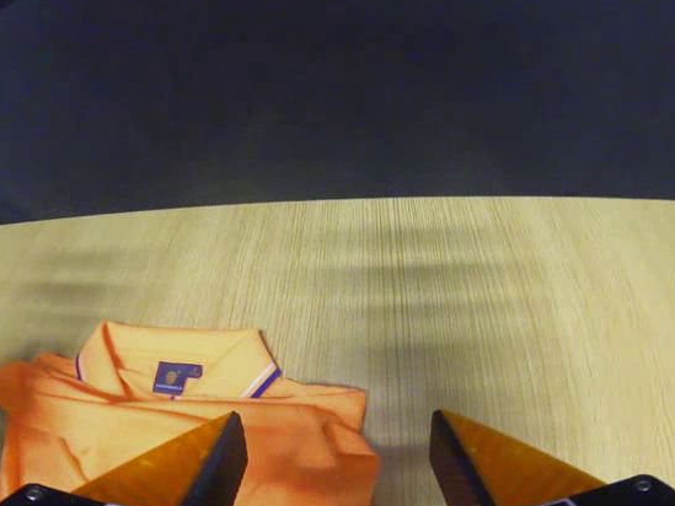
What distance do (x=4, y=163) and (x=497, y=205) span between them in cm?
55.9

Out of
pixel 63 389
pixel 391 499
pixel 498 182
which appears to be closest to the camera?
pixel 391 499

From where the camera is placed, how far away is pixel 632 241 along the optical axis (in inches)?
12.71

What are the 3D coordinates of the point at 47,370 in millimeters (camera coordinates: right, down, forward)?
(-246, 112, 255)

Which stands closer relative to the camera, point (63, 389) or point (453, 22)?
point (453, 22)

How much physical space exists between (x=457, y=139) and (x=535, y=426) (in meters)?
0.261

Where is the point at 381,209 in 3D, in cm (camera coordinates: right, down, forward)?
(4.3, -4.8, 38.2)

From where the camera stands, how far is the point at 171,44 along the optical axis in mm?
231

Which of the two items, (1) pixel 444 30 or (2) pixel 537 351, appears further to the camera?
(2) pixel 537 351

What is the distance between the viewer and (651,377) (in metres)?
0.224

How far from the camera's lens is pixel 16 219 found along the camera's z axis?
0.420 metres

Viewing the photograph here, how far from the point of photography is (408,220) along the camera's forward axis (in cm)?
36.8

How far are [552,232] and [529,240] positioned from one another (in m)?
0.030

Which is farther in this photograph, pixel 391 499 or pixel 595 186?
pixel 595 186

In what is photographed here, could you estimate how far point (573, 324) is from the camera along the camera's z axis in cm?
27.1

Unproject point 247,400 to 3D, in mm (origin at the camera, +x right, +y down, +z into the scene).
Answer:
(-59, 111, 240)

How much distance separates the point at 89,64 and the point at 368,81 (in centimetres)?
22.6

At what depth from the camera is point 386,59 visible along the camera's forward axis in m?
0.243

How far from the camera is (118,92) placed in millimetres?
269

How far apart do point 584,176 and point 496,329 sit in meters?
0.207

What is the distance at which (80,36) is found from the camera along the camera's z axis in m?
0.211

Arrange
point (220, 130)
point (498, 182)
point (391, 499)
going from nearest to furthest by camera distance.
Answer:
point (391, 499)
point (220, 130)
point (498, 182)

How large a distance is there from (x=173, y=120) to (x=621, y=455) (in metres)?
0.463
